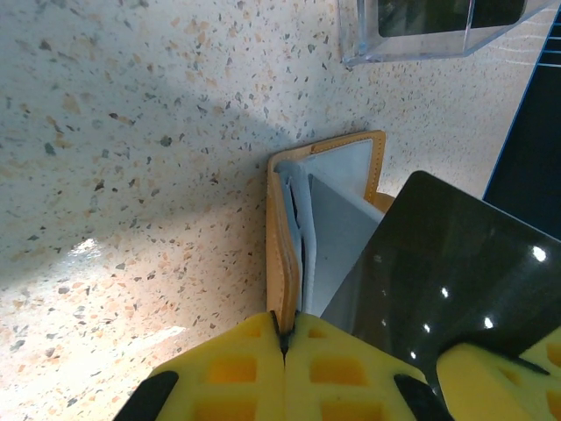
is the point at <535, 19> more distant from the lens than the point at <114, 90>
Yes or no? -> Yes
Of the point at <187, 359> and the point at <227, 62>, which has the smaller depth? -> The point at <187, 359>
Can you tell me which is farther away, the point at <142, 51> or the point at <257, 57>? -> The point at <257, 57>
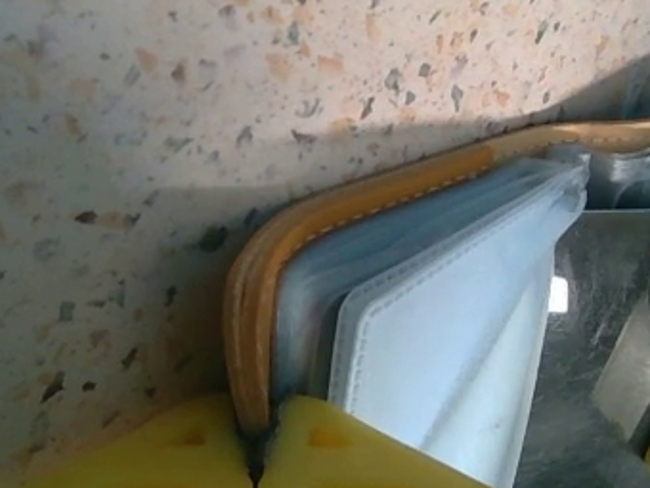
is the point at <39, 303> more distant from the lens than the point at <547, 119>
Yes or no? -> No
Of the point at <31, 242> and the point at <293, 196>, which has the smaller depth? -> The point at <31, 242>
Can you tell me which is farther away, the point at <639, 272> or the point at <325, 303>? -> The point at <639, 272>
